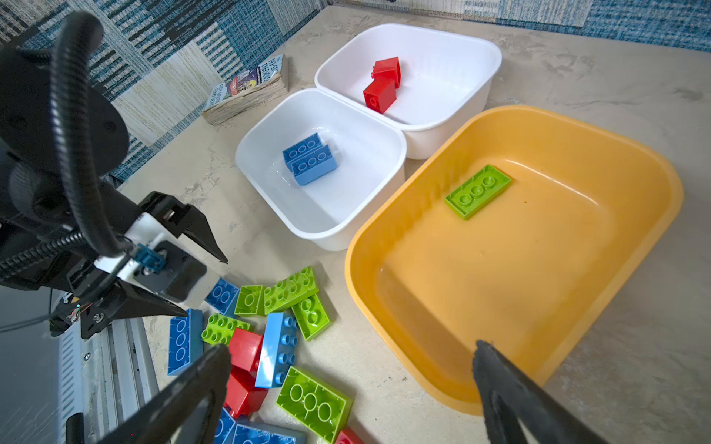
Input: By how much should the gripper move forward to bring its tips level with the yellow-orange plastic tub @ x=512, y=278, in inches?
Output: ~4.9 inches
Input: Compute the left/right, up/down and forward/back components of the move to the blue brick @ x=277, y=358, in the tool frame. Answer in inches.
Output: Left 2.7 inches / down 5.4 inches / forward 3.9 inches
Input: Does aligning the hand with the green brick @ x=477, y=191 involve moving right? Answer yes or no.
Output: Yes
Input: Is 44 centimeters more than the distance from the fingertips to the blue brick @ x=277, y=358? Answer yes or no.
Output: Yes
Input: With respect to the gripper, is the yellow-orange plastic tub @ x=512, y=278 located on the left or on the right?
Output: Right
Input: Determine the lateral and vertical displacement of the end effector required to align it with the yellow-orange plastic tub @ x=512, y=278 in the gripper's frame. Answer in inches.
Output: Right 6.1 inches / down 2.6 inches
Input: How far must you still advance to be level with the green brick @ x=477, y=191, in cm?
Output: ~19.8 centimeters
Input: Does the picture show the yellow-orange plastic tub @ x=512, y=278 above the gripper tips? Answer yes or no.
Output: Yes
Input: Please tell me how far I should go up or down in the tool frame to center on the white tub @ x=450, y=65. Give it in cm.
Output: Up 11.0 centimeters
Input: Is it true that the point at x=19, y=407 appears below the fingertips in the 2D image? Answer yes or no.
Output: Yes
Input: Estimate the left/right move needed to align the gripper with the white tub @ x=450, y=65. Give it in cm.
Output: Right 14.8 centimeters
